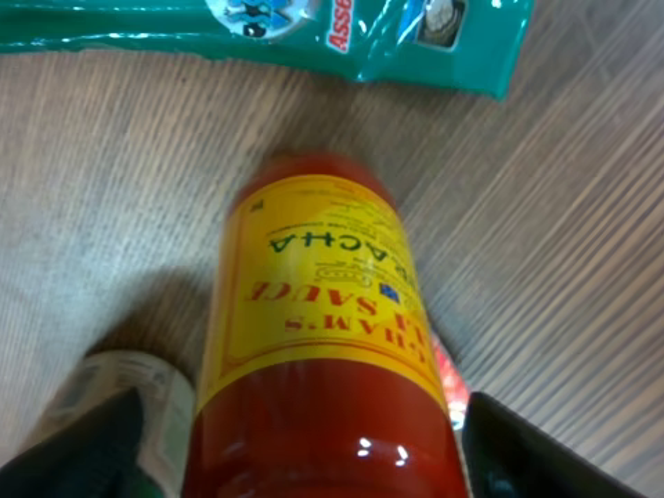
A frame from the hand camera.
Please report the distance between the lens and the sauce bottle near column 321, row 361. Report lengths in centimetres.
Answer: 8.6 centimetres.
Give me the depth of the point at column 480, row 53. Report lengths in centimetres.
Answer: 14.4 centimetres.
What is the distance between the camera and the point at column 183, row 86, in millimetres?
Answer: 161 millimetres.
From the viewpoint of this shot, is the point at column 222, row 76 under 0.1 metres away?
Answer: No.
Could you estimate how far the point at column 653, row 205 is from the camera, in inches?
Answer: 7.6 inches.
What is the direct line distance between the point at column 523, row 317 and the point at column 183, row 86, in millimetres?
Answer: 178 millimetres.
